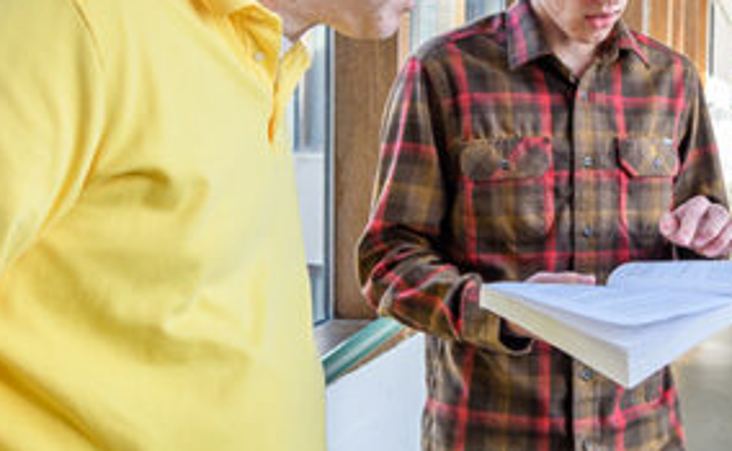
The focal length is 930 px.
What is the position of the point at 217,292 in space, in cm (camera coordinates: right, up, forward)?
(-12, -5, 80)

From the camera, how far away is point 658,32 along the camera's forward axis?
22.0ft

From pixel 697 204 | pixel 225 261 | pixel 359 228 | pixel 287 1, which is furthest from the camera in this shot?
pixel 359 228

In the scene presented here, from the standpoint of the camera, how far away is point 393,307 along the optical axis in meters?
1.26

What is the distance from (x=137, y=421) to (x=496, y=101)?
0.74 meters

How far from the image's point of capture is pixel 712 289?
102 cm

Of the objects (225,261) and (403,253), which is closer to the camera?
(225,261)

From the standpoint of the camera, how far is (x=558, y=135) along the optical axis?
133 cm

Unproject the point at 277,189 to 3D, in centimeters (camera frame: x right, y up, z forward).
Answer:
(-8, 3, 88)

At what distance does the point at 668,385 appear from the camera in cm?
139

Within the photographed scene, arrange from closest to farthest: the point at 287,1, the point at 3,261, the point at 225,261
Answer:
the point at 3,261, the point at 225,261, the point at 287,1

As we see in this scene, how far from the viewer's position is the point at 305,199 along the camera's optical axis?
2294mm

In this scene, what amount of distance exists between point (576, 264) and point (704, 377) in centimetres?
329

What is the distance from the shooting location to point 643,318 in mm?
888

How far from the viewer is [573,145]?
1323 millimetres

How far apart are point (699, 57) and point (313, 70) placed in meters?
8.96

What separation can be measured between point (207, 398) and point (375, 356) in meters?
1.26

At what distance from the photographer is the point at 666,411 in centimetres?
135

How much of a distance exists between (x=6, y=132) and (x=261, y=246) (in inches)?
10.3

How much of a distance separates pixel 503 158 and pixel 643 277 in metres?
0.28

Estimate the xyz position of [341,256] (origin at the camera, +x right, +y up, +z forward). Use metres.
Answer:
(-0.05, -0.07, 2.31)

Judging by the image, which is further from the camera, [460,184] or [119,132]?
[460,184]

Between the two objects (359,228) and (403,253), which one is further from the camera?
(359,228)
